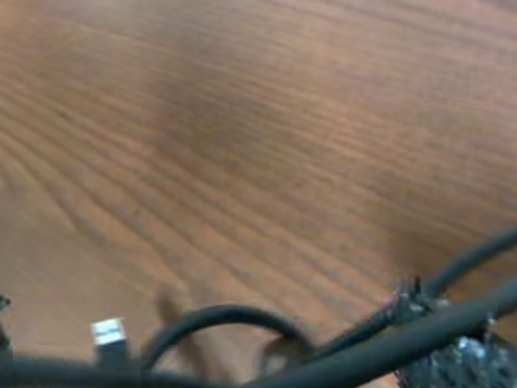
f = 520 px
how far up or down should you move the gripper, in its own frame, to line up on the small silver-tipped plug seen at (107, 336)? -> down by 12.3 cm
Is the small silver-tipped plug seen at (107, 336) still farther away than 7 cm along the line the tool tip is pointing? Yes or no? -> yes
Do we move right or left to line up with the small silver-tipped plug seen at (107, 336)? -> left
